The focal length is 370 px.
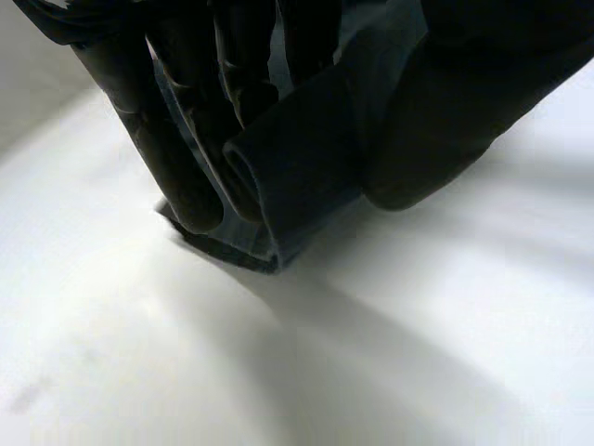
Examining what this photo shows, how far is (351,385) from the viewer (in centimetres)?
25.0

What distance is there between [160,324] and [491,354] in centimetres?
25.0

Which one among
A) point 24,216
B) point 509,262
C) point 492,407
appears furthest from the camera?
point 24,216

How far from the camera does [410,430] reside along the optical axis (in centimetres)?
23.0

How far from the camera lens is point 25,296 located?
339mm

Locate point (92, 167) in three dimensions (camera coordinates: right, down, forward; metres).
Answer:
(-0.269, -0.076, 0.473)

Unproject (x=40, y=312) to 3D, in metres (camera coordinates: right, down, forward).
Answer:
(-0.227, 0.076, 0.319)

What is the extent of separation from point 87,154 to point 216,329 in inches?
14.62

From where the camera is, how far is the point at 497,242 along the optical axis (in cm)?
28.6

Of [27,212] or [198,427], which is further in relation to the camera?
[27,212]

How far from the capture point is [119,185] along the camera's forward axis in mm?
415

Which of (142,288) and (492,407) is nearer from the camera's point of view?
(492,407)

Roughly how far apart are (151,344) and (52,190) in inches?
12.45

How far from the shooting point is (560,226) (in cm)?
28.7

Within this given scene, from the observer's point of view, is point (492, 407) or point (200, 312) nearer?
point (492, 407)

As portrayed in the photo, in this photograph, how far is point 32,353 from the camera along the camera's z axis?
0.293 m

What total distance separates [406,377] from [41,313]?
30.9 centimetres

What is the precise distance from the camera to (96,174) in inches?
17.92

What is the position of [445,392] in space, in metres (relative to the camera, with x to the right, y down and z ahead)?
(0.096, 0.109, 0.237)

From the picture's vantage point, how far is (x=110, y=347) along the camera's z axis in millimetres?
285

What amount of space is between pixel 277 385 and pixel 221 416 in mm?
42

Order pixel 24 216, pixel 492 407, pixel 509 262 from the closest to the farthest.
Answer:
pixel 492 407
pixel 509 262
pixel 24 216

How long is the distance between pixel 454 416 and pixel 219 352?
0.167 metres
